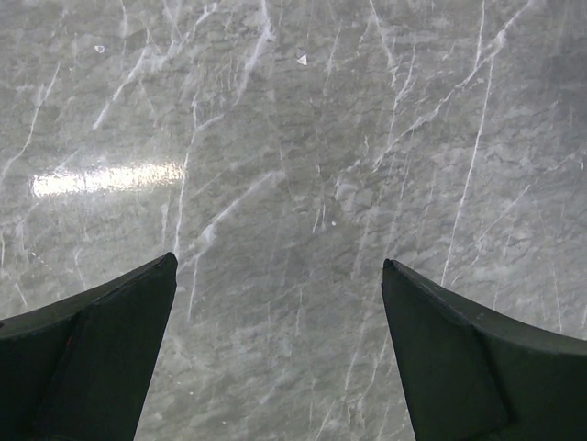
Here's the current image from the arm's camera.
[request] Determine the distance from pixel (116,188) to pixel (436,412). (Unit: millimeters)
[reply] ~295 mm
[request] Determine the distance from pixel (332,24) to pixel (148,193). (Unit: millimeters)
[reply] ~237 mm
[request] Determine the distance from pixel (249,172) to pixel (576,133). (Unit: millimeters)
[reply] ~399 mm
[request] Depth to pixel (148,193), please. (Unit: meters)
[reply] ~0.314 m
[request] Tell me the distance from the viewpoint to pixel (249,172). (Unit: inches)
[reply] ~13.2 in
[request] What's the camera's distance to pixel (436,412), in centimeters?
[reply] ~9.7 cm
